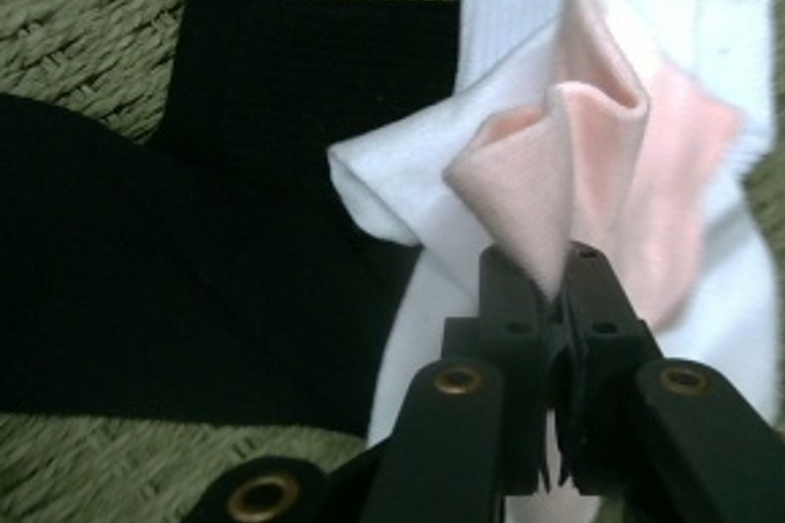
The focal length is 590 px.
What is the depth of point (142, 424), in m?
0.16
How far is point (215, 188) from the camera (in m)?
0.14
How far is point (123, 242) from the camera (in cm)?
14.6
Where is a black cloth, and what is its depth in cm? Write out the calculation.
Location: (152, 283)
Edge pixels: (162, 418), (187, 1)
Size in the image = sqrt((187 - 162)**2 + (418 - 1)**2) = 418 px
Physical size ~ 11.2 cm
Depth = focal length * physical size / size in the image = 590 * 11.2 / 418 = 15.8 cm
